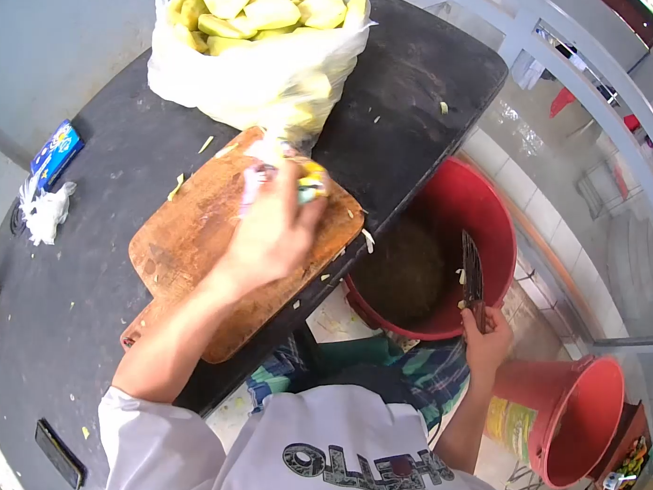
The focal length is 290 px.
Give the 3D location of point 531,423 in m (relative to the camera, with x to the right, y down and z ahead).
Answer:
(0.637, 0.543, 0.588)

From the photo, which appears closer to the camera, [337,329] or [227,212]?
[227,212]

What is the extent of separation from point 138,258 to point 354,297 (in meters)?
0.41

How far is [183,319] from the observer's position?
24.8 centimetres

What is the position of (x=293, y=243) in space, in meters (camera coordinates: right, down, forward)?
(-0.030, -0.001, 0.263)

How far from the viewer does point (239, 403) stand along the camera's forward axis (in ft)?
3.21

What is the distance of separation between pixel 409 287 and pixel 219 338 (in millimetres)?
769

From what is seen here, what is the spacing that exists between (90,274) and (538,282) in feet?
4.93

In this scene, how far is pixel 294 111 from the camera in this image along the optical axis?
1.240 feet

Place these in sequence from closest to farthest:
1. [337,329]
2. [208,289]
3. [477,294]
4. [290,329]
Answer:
[208,289]
[290,329]
[477,294]
[337,329]

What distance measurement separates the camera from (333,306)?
1078mm

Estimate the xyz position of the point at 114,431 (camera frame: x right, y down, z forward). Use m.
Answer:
(-0.199, 0.178, 0.174)

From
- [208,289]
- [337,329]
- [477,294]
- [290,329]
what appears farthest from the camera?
[337,329]

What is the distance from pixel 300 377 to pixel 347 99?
54.1 centimetres

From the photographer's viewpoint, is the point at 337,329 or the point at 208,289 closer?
the point at 208,289

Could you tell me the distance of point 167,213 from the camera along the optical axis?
0.38 m

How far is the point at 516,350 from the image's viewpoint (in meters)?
1.08

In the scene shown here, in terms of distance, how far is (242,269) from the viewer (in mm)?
250

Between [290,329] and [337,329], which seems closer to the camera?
[290,329]

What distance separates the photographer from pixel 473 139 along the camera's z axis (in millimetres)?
1155

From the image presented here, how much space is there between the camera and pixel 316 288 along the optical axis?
38.0 centimetres

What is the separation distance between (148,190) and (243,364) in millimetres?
328

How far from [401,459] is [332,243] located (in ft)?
0.89
